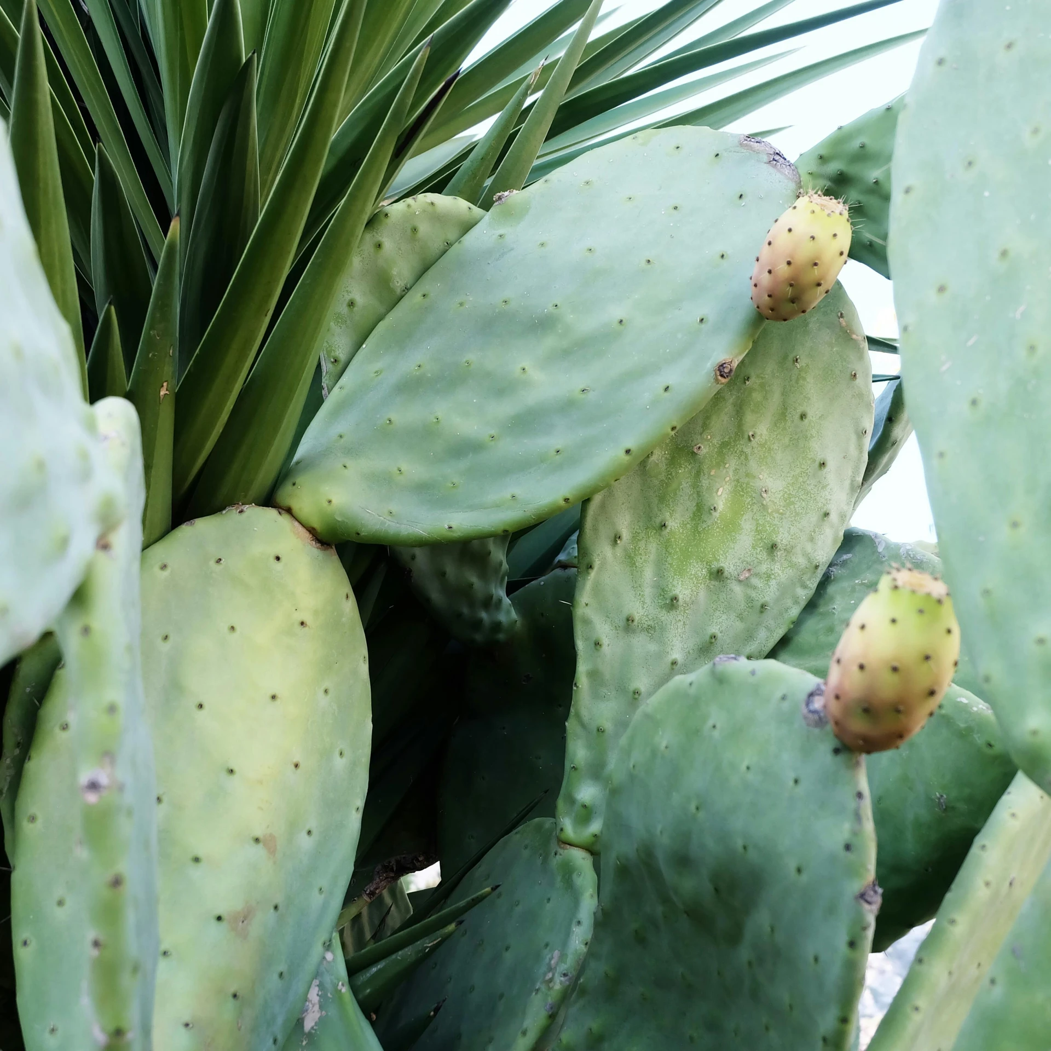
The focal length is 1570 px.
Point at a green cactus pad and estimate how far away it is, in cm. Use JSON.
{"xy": [714, 535], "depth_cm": 86.4}
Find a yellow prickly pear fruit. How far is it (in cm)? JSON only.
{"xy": [893, 661], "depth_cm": 61.0}
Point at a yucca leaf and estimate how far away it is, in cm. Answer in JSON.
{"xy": [298, 341], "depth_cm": 78.6}
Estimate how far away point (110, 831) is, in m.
0.56
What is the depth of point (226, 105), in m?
0.81
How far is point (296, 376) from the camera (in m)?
0.79
